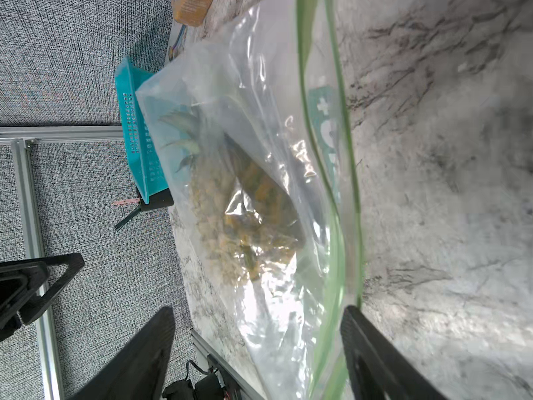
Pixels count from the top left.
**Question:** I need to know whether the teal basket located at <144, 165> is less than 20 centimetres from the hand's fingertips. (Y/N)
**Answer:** N.

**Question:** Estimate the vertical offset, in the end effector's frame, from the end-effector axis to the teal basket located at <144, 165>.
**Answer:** 6.0 centimetres down.

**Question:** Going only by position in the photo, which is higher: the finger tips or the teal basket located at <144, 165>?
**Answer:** The teal basket located at <144, 165>.

